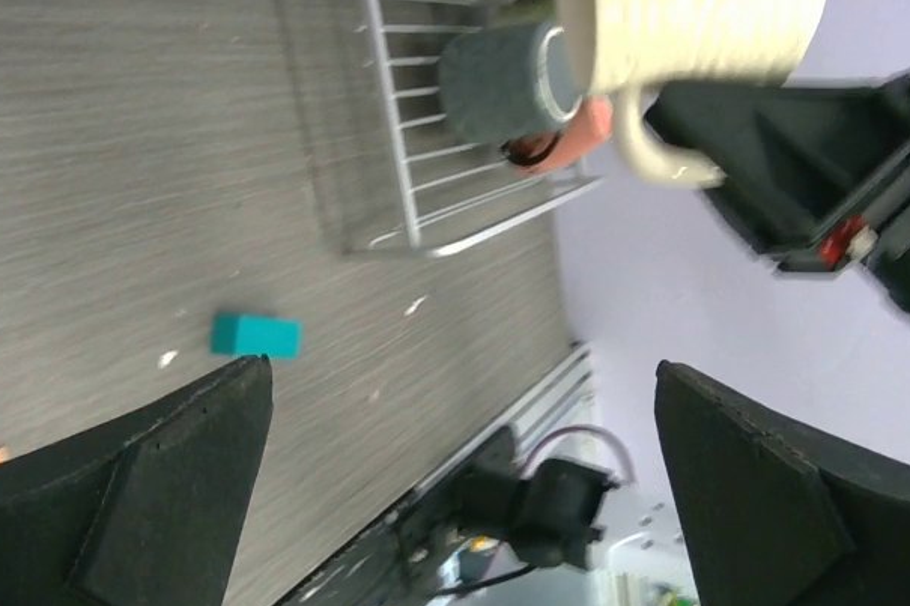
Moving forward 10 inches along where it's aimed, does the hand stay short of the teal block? No
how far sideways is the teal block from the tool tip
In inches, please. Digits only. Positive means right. -5.2
